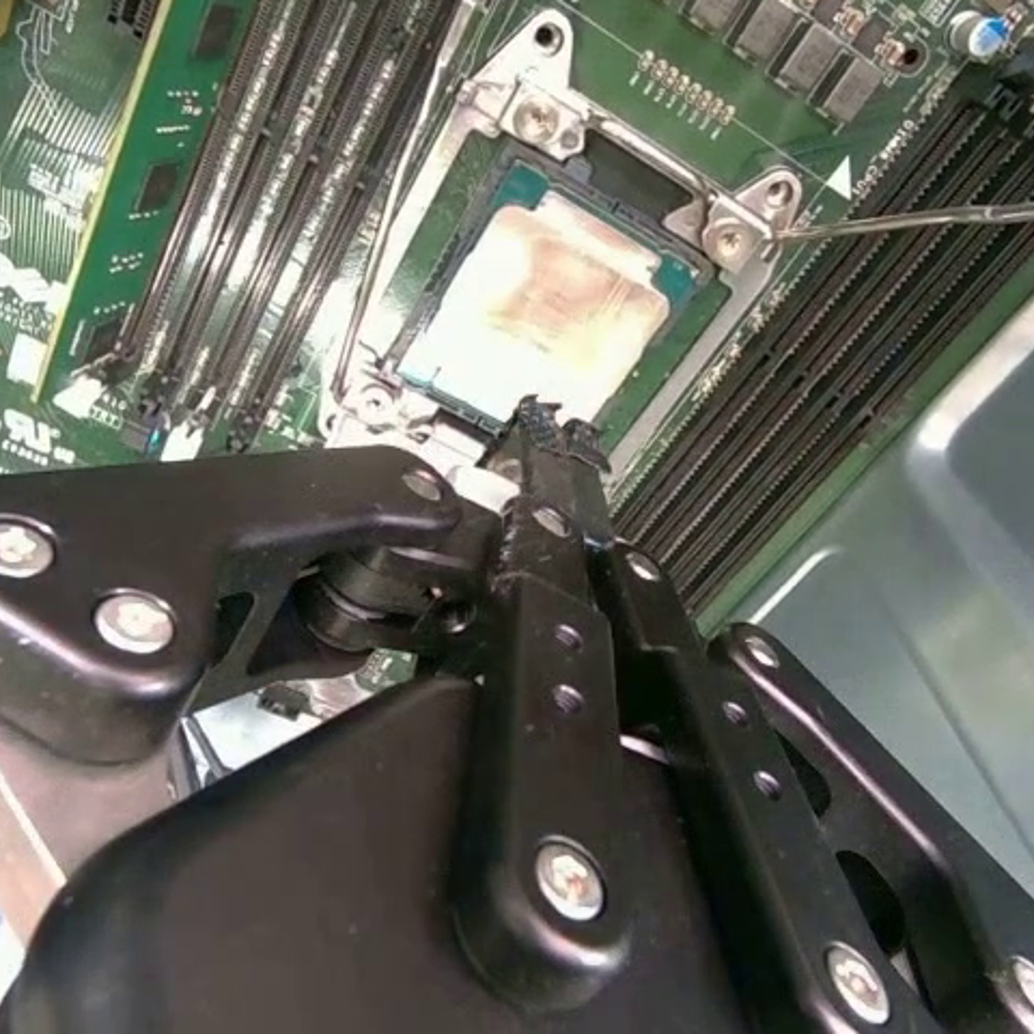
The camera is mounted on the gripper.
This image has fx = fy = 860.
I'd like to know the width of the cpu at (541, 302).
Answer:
Around 0.044 meters
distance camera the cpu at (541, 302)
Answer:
Around 0.179 meters
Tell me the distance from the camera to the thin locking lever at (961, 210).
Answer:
Around 0.170 meters
